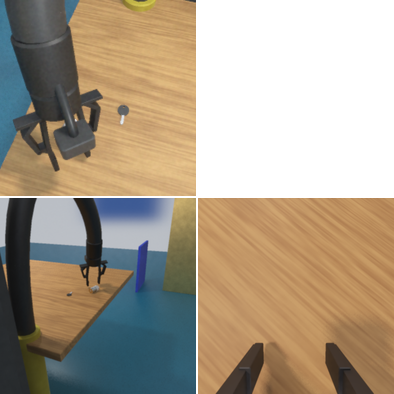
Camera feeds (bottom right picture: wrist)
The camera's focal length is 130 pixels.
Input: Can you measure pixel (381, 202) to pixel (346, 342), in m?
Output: roughly 0.20 m
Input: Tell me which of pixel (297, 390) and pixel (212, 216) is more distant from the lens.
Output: Probably pixel (212, 216).
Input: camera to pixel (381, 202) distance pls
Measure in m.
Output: Around 0.19 m.
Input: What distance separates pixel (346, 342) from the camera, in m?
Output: I'd estimate 0.13 m.
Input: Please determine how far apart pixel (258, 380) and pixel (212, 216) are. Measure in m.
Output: Looks like 0.19 m.
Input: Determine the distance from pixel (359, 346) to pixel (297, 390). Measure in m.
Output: Just about 0.07 m.
